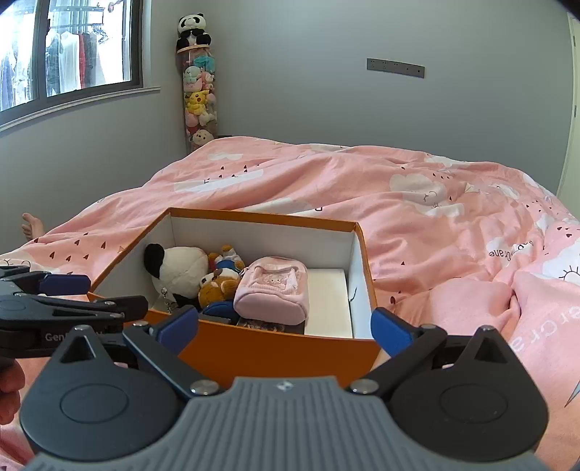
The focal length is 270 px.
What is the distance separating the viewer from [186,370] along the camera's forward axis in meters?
0.063

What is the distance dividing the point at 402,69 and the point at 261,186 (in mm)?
1663

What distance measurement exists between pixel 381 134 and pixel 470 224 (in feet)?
4.736

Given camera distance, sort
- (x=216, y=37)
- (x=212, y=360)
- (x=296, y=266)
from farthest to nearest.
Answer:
(x=216, y=37) > (x=296, y=266) > (x=212, y=360)

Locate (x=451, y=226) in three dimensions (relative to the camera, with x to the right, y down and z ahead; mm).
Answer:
(369, -39, 521)

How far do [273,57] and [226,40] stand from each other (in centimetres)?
42.3

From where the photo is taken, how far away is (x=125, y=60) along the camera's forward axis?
133.0cm

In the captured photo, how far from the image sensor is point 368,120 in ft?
5.682

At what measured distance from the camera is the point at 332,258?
408 mm

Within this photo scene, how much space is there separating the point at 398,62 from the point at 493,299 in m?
1.878

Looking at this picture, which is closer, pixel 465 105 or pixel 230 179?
pixel 230 179

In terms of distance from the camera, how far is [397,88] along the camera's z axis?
1559mm

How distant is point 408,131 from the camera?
168.2 cm

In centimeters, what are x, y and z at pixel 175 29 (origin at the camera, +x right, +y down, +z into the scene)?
(-84.3, -165.6, 147.1)

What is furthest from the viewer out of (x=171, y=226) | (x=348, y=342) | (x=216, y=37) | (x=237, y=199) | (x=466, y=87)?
(x=216, y=37)

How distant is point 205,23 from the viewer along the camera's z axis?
1515 millimetres

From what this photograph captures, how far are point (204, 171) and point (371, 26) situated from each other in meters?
1.648

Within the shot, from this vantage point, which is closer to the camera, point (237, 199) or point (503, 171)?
point (237, 199)

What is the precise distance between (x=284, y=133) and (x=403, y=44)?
1142 millimetres

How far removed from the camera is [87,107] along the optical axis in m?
1.065

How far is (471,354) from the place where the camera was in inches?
2.43

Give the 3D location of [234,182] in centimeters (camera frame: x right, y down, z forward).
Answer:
(-11.1, -13.6, 58.3)

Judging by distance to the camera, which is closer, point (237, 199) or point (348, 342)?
point (348, 342)
